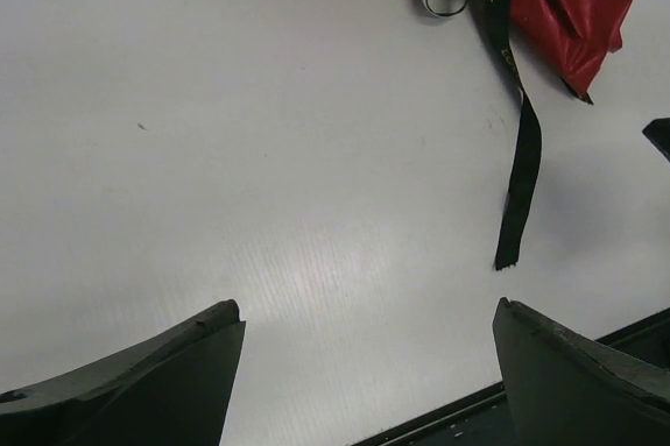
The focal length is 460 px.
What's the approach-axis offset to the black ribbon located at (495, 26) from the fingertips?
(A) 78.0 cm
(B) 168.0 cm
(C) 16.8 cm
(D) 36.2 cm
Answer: (D)
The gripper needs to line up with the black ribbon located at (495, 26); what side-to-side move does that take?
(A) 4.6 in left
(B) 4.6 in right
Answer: (B)
